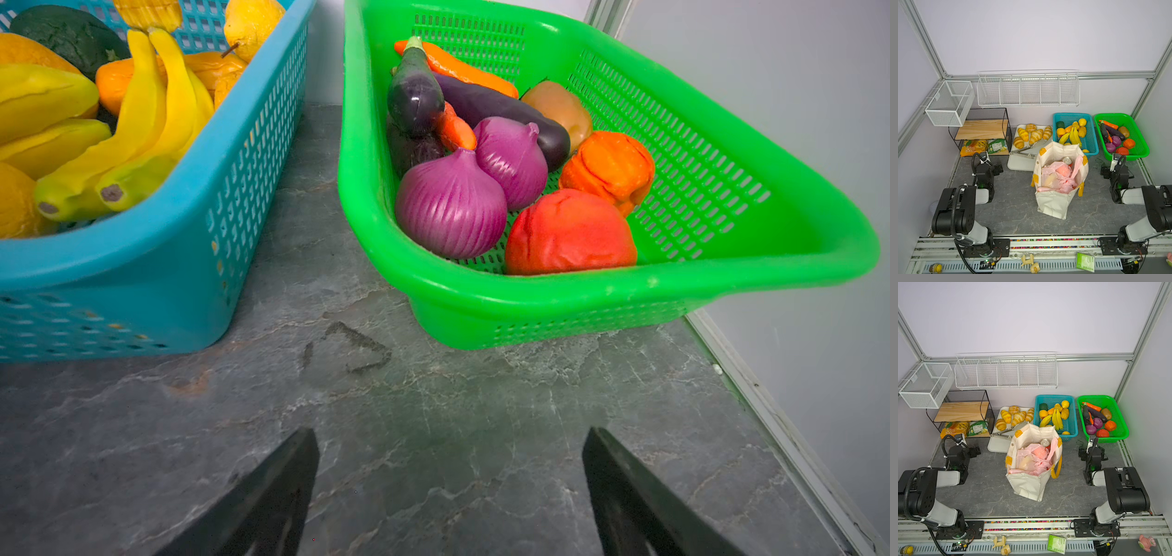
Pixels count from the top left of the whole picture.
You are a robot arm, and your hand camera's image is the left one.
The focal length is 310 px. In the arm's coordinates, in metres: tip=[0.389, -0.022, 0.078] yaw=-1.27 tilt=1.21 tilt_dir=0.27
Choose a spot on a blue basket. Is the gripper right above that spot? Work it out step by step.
Blue basket: at (144, 250)
Going straight down, the gripper lands at: (431, 490)
Gap right in the image ≈ -0.086 m
Gap up in the image ≈ 0.034 m
Image right, in the arm's axes = (cos(yaw), sin(yaw)) = (cos(-1.27), sin(-1.27)) = (0.296, -0.955)
Image up, in the arm's axes = (-sin(yaw), cos(yaw)) = (0.955, 0.296)
Move = gap right * image right + gap up * image up = -0.086 * (0.296, -0.955) + 0.034 * (0.955, 0.296) = (0.007, 0.092) m
New position = tip + move = (0.389, -0.022) + (0.007, 0.092) = (0.396, 0.070) m
Length of the move = sqrt(0.007^2 + 0.092^2) = 0.092 m
Lined up (within 0.02 m)? 0.092 >= 0.02, so no
